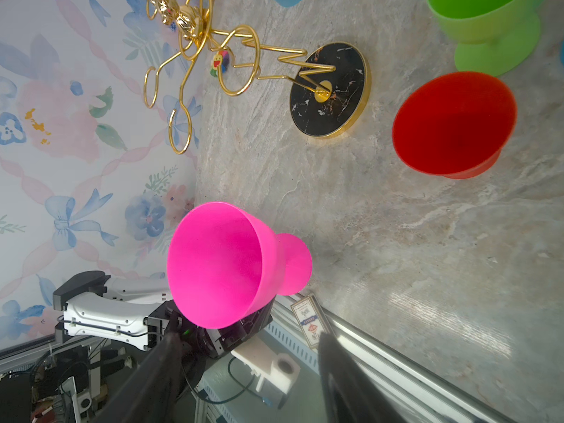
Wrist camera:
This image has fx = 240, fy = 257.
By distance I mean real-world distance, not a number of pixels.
Checking: how far is the spot at pixel (499, 33) from the spot at pixel (408, 15)? No need to be exact. Tell me briefly.
About 19cm, straight-line.
What is the distance between the camera and the spot at pixel (114, 102)? No need to be exact. Tell me briefly.
It's 58cm away.
How far does the spot at pixel (339, 329) lie from the point of view of this shot? No need to be exact. Tell me briefly.
Roughly 49cm from the viewpoint.
What distance is the spot at pixel (169, 67) from the camera at? No need to be exact. Tell me briefly.
That's 68cm.
If I'm looking through this camera, how far away is the spot at pixel (499, 33)? No need to be exact. Tell me briefly.
The camera is 25cm from the spot at pixel (499, 33).
The spot at pixel (476, 255) — depth? No need to be exact. Tell me briefly.
36cm or so.
